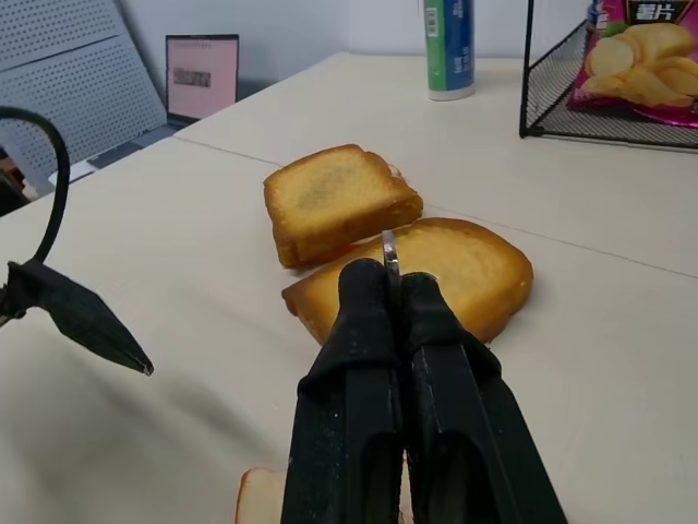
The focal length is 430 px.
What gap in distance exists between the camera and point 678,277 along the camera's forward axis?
254 millimetres

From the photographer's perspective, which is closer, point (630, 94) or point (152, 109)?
point (630, 94)

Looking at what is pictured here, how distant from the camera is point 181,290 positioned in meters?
0.333

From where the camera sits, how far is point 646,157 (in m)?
0.358

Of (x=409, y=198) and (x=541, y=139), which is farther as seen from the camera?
(x=541, y=139)

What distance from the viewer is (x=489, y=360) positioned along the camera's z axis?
0.232 feet

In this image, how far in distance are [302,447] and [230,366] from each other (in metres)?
0.218

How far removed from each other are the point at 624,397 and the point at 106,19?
1.503 metres

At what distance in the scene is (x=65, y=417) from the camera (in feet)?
0.842

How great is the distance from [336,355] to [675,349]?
231 mm

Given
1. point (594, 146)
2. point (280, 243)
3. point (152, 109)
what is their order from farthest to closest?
point (152, 109), point (594, 146), point (280, 243)

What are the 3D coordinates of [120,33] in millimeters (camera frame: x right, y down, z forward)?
(-657, -676, 1246)

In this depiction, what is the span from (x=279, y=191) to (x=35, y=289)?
0.719 ft

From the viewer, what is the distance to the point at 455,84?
0.519 m

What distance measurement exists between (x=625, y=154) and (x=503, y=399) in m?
0.391

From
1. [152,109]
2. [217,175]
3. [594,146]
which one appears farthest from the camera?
[152,109]

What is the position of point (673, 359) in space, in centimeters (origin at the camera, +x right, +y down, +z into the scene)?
(16.7, 4.9, 21.6)

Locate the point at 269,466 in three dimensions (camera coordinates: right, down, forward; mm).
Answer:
(-36, 100, 210)

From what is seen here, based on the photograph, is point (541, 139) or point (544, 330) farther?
point (541, 139)

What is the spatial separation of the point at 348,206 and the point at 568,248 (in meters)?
0.157

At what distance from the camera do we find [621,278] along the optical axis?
0.262 m

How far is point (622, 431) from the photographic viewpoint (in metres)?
0.194

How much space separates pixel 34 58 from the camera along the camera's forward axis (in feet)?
3.713
